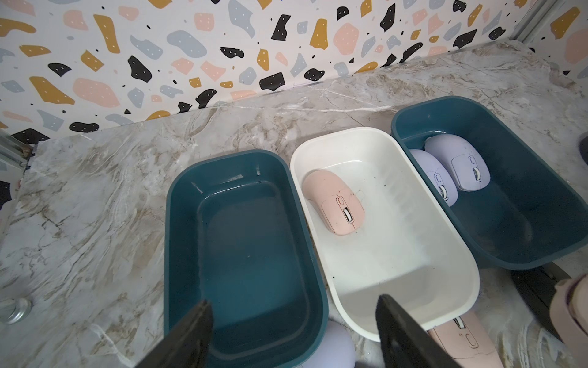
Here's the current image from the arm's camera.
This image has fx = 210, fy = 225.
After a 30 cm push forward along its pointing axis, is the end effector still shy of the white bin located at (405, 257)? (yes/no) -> No
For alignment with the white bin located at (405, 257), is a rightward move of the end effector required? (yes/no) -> Yes
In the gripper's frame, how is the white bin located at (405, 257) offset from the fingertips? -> Right: 16.0 cm; down: 11.9 cm; forward: 15.6 cm
